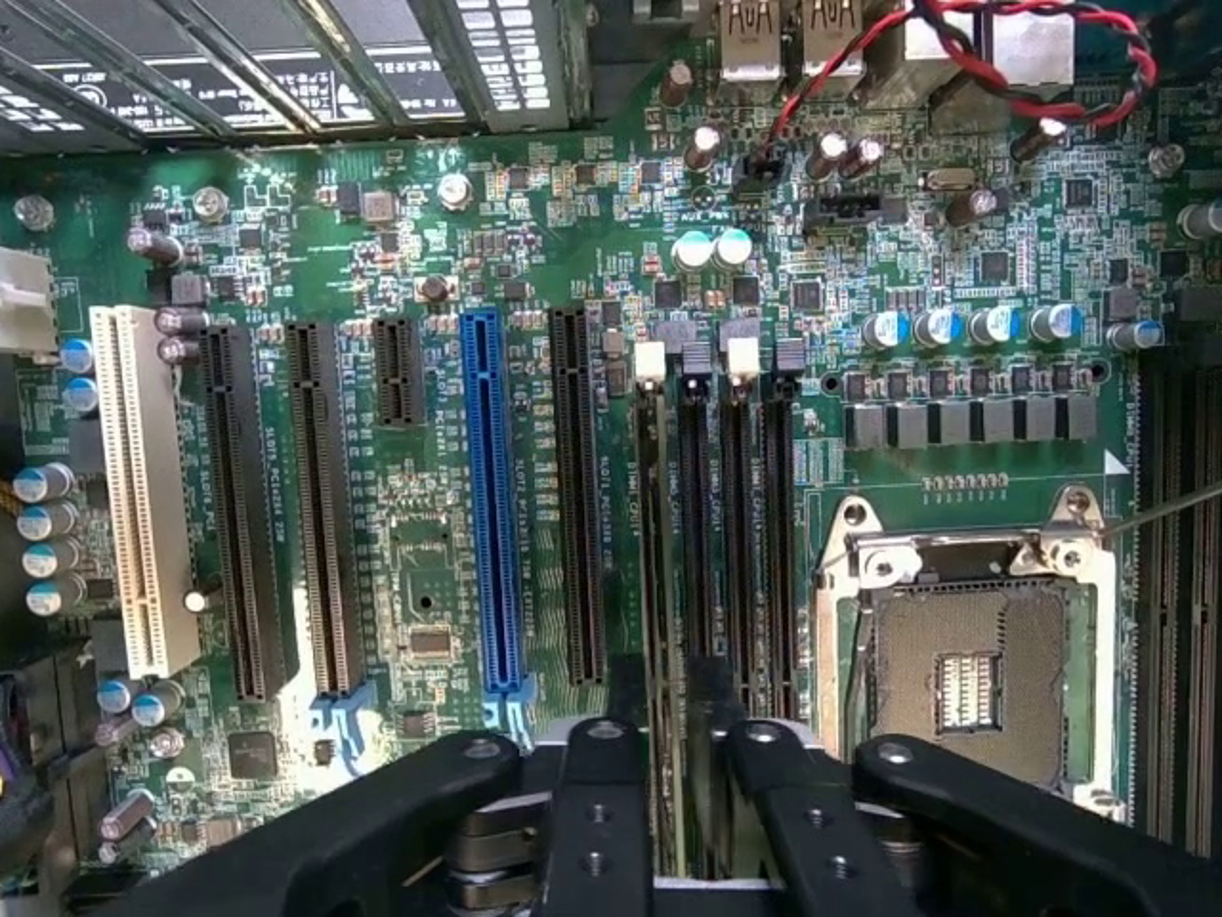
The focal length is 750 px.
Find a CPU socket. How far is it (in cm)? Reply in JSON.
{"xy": [967, 669], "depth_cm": 18.9}
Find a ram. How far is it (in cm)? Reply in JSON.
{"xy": [661, 612], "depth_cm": 18.8}
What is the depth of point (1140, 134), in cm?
18.0
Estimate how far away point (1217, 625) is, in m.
0.190
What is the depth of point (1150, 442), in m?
0.183
